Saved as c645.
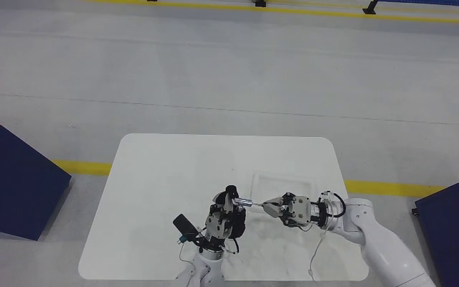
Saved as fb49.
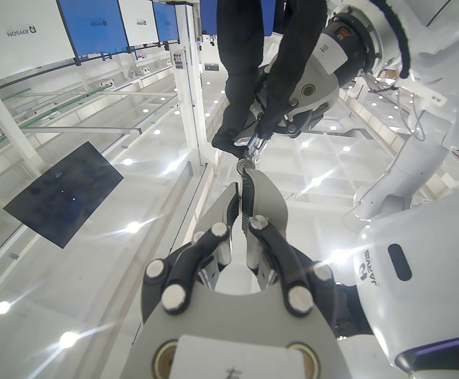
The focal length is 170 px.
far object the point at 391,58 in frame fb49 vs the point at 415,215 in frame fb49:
the point at 415,215 in frame fb49
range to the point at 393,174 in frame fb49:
16.4 in
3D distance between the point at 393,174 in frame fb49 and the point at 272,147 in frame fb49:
207.1 in
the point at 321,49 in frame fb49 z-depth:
6.3 in
